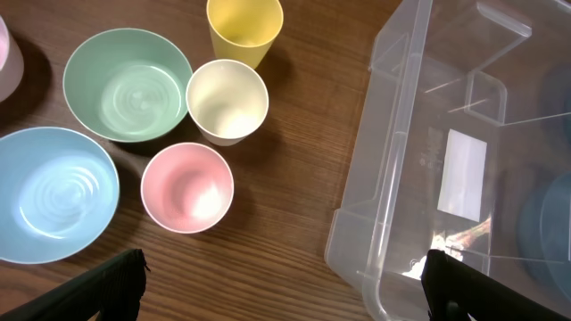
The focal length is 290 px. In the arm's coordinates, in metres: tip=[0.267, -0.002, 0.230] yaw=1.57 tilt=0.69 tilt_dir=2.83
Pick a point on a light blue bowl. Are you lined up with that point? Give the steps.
Light blue bowl: pixel (53, 196)
Where the gripper would land if it went straight down: (232, 230)
Error right in the picture ≈ -0.180 m
Error up in the picture ≈ 0.033 m
Picture right, in the arm's axes = (cos(yaw), sin(yaw)) = (cos(1.57), sin(1.57)) = (0.001, 1.000)
Picture up, in the arm's axes = (-sin(yaw), cos(yaw)) = (-1.000, 0.001)
Move = error right * picture right + error up * picture up = -0.180 * (0.001, 1.000) + 0.033 * (-1.000, 0.001) = (-0.033, -0.180) m
Goal = tip + move = (0.267, -0.002) + (-0.033, -0.180) = (0.234, -0.182) m
Distance to move = sqrt((-0.033)^2 + (-0.180)^2) = 0.183 m
Lined up (within 0.02 m)? 0.183 >= 0.02, so no
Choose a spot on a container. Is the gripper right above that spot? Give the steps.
Container: pixel (393, 205)
Where the gripper would land if it went straight down: (232, 230)
Error right in the picture ≈ 0.118 m
Error up in the picture ≈ 0.025 m
Picture right, in the arm's axes = (cos(yaw), sin(yaw)) = (cos(1.57), sin(1.57)) = (0.001, 1.000)
Picture up, in the arm's axes = (-sin(yaw), cos(yaw)) = (-1.000, 0.001)
Move = error right * picture right + error up * picture up = 0.118 * (0.001, 1.000) + 0.025 * (-1.000, 0.001) = (-0.025, 0.118) m
Goal = tip + move = (0.267, -0.002) + (-0.025, 0.118) = (0.242, 0.116) m
Distance to move = sqrt((-0.025)^2 + 0.118^2) = 0.121 m
Lined up (within 0.02 m)? 0.121 >= 0.02, so no
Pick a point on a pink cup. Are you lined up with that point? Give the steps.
Pink cup: pixel (188, 188)
Where the gripper would land if it went straight down: (232, 230)
Error right in the picture ≈ -0.050 m
Error up in the picture ≈ 0.045 m
Picture right, in the arm's axes = (cos(yaw), sin(yaw)) = (cos(1.57), sin(1.57)) = (0.001, 1.000)
Picture up, in the arm's axes = (-sin(yaw), cos(yaw)) = (-1.000, 0.001)
Move = error right * picture right + error up * picture up = -0.050 * (0.001, 1.000) + 0.045 * (-1.000, 0.001) = (-0.045, -0.050) m
Goal = tip + move = (0.267, -0.002) + (-0.045, -0.050) = (0.222, -0.052) m
Distance to move = sqrt((-0.045)^2 + (-0.050)^2) = 0.067 m
Lined up (within 0.02 m)? 0.067 >= 0.02, so no
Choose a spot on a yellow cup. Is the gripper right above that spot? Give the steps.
Yellow cup: pixel (245, 28)
Where the gripper would land if it went straight down: (232, 230)
Error right in the picture ≈ 0.004 m
Error up in the picture ≈ 0.242 m
Picture right, in the arm's axes = (cos(yaw), sin(yaw)) = (cos(1.57), sin(1.57)) = (0.001, 1.000)
Picture up, in the arm's axes = (-sin(yaw), cos(yaw)) = (-1.000, 0.001)
Move = error right * picture right + error up * picture up = 0.004 * (0.001, 1.000) + 0.242 * (-1.000, 0.001) = (-0.242, 0.004) m
Goal = tip + move = (0.267, -0.002) + (-0.242, 0.004) = (0.025, 0.002) m
Distance to move = sqrt((-0.242)^2 + 0.004^2) = 0.242 m
Lined up (within 0.02 m)? 0.242 >= 0.02, so no
